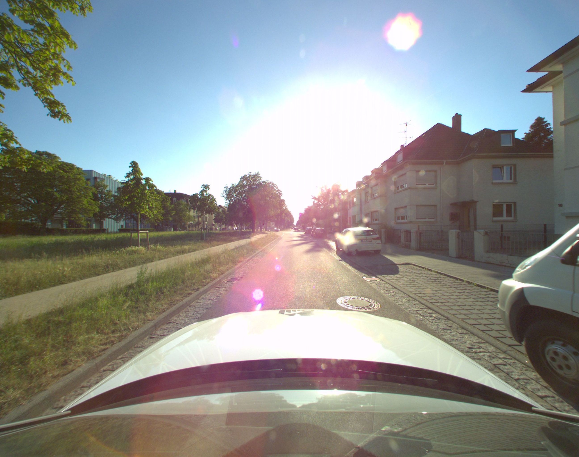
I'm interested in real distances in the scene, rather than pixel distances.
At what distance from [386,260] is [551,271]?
7405 millimetres

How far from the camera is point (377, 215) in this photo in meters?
25.1

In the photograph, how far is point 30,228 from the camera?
31766mm

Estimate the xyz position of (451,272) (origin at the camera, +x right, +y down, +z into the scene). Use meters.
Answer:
(4.77, 1.35, 6.52)

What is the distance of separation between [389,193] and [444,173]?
209 inches

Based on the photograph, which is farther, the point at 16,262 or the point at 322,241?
the point at 322,241

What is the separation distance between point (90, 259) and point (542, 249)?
1072 cm

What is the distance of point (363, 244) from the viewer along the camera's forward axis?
11.0m

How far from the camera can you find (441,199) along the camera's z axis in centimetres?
1889

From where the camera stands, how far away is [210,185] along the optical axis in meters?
20.6

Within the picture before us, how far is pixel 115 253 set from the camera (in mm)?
9112

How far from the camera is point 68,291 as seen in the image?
4625mm

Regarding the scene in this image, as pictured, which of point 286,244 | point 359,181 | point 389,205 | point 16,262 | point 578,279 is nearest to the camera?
point 578,279

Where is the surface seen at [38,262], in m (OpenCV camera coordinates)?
(-7.66, 1.06, 6.50)

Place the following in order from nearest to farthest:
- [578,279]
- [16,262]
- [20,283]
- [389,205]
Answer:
[578,279], [20,283], [16,262], [389,205]

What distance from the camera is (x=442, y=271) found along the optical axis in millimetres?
6795

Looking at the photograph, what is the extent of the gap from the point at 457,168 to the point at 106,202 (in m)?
49.2

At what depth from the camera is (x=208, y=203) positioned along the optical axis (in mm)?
19114

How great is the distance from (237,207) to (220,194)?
3887 mm

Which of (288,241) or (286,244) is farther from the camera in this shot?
(288,241)

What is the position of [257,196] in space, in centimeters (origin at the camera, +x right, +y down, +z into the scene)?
(-635, -540, 3797)

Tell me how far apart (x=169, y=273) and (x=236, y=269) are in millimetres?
2444

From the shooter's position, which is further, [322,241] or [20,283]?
[322,241]
